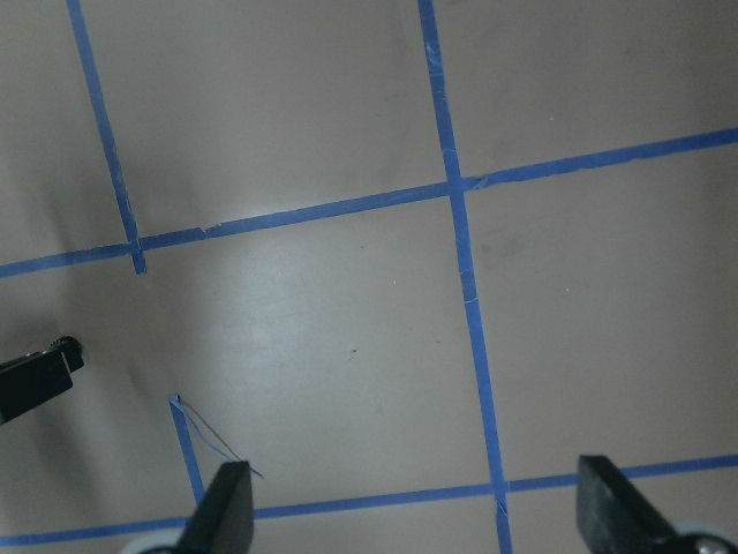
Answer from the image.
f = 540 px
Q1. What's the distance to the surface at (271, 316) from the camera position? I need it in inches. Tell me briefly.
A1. Roughly 16.2 inches from the viewpoint.

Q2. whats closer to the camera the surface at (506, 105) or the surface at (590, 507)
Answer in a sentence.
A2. The surface at (590, 507) is nearer.

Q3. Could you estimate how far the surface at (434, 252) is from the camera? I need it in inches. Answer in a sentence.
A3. Its depth is about 15.4 inches.

